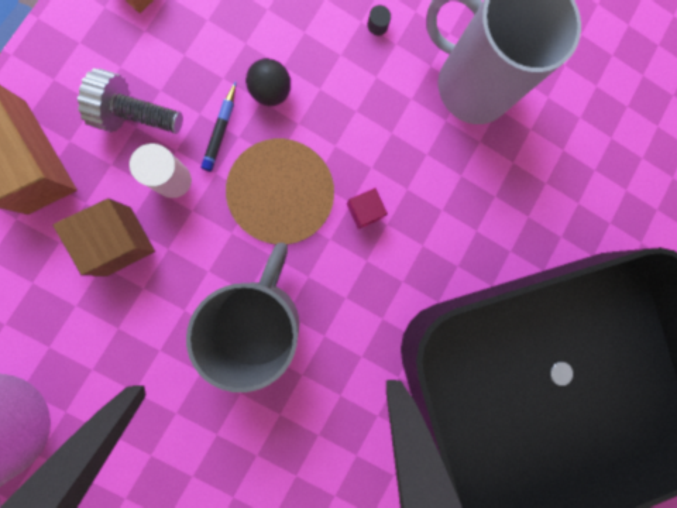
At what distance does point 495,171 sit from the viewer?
413 millimetres

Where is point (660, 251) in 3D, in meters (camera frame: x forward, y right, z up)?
(0.359, 0.285, 0.002)

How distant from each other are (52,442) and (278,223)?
26.2cm

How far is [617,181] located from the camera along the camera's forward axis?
42.2 cm

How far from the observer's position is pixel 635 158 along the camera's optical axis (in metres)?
0.425

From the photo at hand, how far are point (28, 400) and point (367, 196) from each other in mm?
321

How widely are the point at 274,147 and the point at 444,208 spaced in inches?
6.74

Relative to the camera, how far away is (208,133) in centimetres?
39.5

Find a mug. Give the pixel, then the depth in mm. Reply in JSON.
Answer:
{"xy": [246, 332], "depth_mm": 384}

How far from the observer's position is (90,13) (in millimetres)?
394

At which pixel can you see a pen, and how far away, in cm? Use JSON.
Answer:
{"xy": [219, 130], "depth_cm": 38.6}

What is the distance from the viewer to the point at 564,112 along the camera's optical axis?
42.2 cm

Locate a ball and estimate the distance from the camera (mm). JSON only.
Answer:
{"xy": [268, 82], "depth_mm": 363}

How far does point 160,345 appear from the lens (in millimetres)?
382

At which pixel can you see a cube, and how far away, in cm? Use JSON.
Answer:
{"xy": [367, 208], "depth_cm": 37.5}

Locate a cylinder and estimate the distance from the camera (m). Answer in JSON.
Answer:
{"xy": [160, 171], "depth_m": 0.341}

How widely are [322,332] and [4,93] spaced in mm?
320

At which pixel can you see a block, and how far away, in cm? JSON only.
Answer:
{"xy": [103, 239], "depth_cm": 34.0}

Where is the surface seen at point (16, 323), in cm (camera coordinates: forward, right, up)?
(37.5, -27.0, -5.8)

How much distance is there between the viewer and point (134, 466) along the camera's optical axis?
1.229 feet
